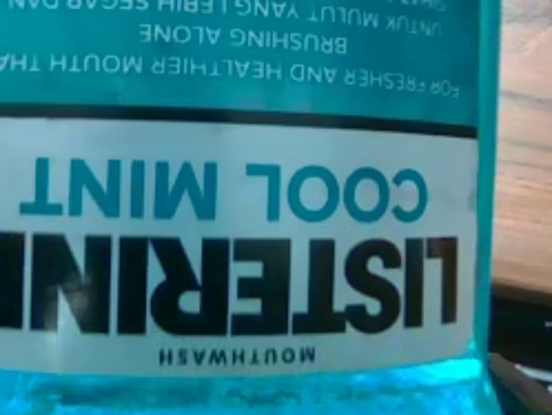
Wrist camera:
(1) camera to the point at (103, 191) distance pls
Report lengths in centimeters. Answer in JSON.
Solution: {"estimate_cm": 6.4}
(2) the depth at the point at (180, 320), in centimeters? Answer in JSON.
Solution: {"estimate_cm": 6.6}
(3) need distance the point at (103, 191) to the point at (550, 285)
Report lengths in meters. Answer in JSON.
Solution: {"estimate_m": 0.273}
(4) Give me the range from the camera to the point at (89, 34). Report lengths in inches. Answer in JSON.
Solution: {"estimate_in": 2.5}
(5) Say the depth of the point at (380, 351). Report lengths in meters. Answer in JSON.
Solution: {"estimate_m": 0.073}
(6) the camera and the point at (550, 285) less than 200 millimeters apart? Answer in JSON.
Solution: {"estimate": false}
